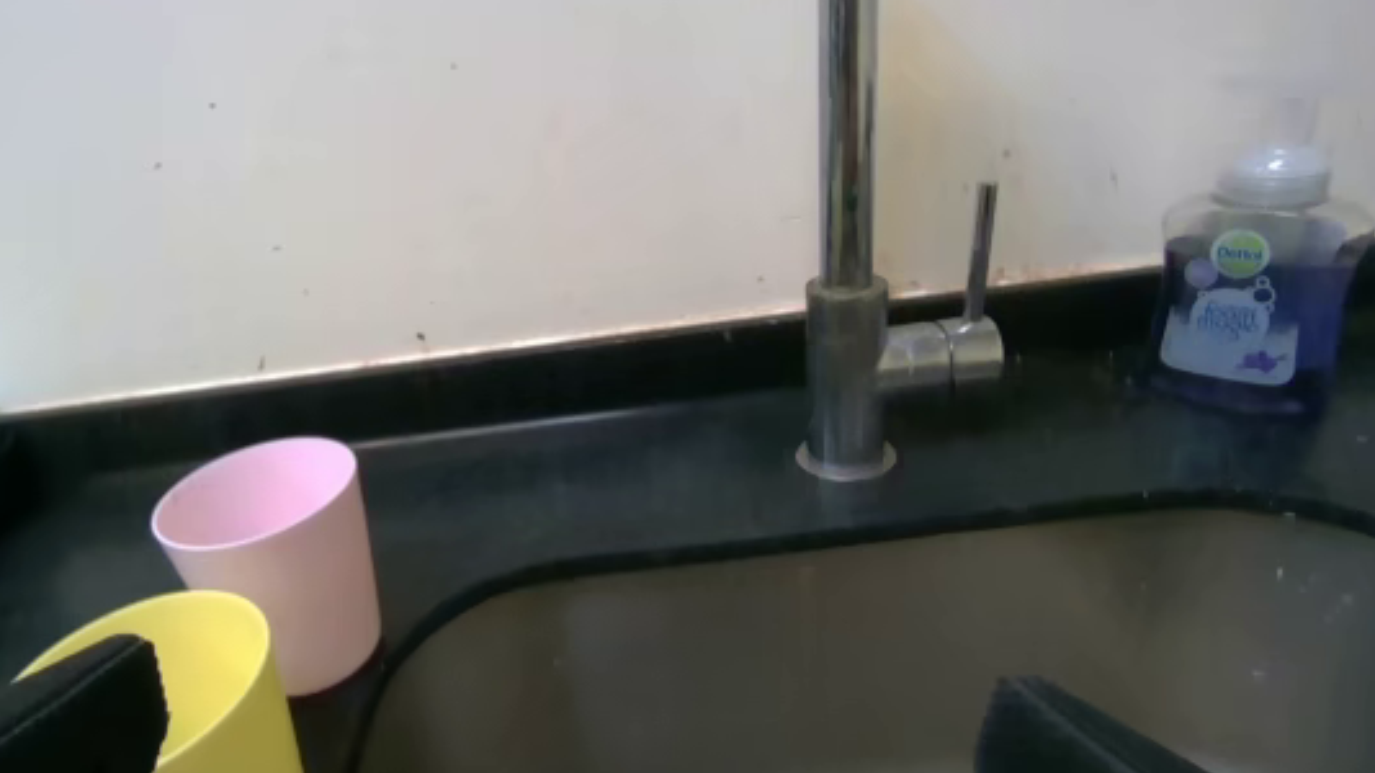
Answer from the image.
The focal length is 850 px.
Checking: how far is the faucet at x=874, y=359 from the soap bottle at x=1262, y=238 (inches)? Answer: 7.7 in
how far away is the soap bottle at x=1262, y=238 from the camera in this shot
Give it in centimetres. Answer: 39.8 cm
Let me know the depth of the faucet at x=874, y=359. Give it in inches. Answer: 15.5 in
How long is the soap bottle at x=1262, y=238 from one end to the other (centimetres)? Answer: 15.8 cm
